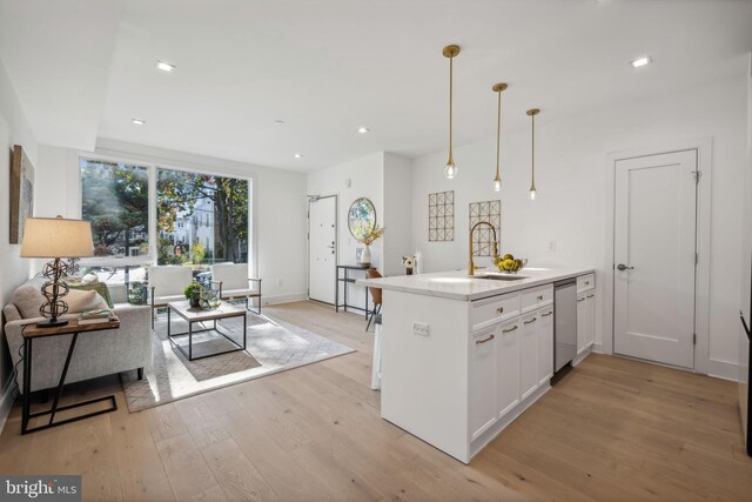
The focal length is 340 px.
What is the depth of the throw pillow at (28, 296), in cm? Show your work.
Opposite edges: (30, 280), (30, 319)
Physical span ~ 28.9 cm
Apparent span = 319 - 280 = 39 px
Depth = focal length * physical span / apparent span = 340 * 28.9 / 39 = 251.9 cm
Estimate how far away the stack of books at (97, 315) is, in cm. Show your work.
Opposite edges: (78, 321), (116, 317)
Physical span ~ 27.3 cm
Apparent span = sqrt((116 - 78)**2 + (321 - 317)**2) = 38 px
Depth = focal length * physical span / apparent span = 340 * 27.3 / 38 = 244.3 cm
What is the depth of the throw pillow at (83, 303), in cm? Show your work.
Opposite edges: (67, 312), (108, 306)
Physical span ~ 34.3 cm
Apparent span = sqrt((108 - 67)**2 + (312 - 306)**2) = 41 px
Depth = focal length * physical span / apparent span = 340 * 34.3 / 41 = 284.4 cm
